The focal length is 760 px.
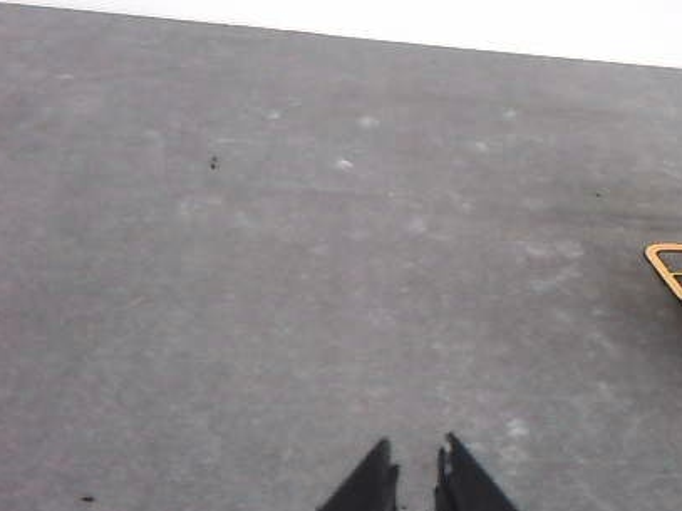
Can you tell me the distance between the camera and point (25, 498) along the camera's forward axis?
250 millimetres

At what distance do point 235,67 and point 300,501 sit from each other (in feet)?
1.395

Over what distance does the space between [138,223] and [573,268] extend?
22.5 centimetres

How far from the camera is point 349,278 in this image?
36.8 cm

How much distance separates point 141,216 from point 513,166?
0.774 feet

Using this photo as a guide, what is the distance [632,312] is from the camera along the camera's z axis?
0.359 m

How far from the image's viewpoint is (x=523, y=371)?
318 mm

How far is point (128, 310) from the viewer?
33.5cm

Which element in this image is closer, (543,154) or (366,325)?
(366,325)

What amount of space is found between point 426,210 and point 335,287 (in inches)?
3.84

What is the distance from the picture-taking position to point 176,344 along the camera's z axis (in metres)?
0.318

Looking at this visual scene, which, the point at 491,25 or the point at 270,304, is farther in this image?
the point at 491,25

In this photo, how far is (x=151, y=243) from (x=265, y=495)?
16.7cm

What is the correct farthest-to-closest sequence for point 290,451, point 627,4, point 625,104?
point 627,4
point 625,104
point 290,451

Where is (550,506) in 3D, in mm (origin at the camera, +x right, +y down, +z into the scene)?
(72, 87, 256)

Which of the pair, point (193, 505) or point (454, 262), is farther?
point (454, 262)

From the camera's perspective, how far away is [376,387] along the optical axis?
30.3cm

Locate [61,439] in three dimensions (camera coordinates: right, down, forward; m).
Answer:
(-0.095, 0.063, 0.271)

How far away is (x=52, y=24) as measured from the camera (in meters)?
0.659

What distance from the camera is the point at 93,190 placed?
0.424m

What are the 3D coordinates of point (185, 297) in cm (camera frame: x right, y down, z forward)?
(-6.9, 1.9, 34.7)

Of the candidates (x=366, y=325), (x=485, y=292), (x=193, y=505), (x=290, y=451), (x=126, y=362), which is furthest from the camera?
(x=485, y=292)

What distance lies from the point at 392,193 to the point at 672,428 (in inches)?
8.39
